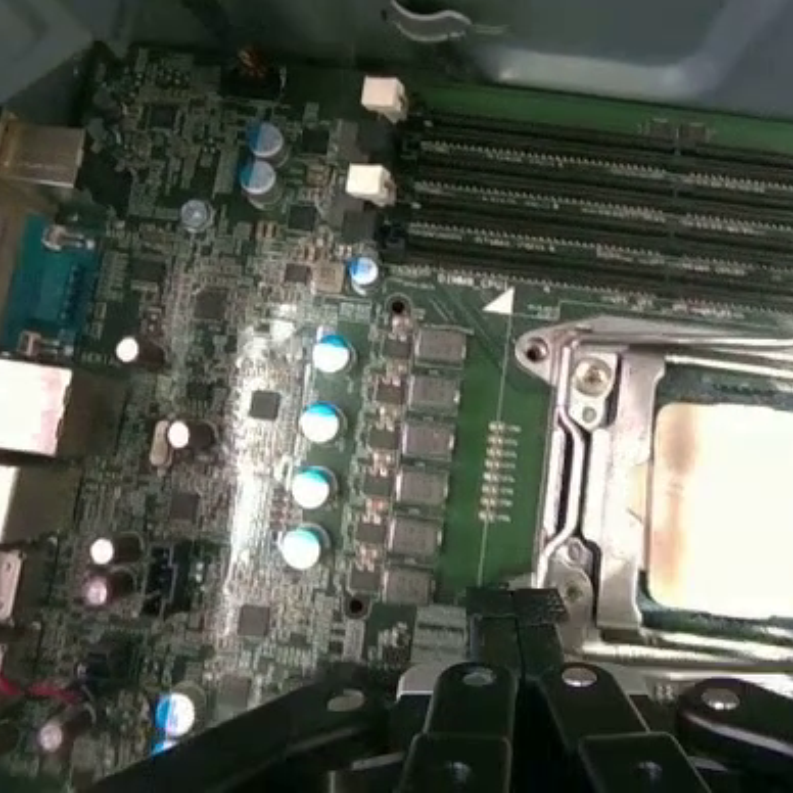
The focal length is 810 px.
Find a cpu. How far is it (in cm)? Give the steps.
Position in the image: (742, 497)
Edge pixels: (732, 617), (751, 405)
Size in pixels = √((751 - 732)² + (617 - 405)²) = 213 px
True size ≈ 4.5 cm
Distance = focal length · true size / size in pixels = 810 · 4.5 / 213 = 17.1 cm
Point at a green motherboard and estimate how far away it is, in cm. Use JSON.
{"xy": [203, 405], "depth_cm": 18.5}
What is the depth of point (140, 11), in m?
0.183
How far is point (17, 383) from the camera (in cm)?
15.6
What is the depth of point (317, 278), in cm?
18.8
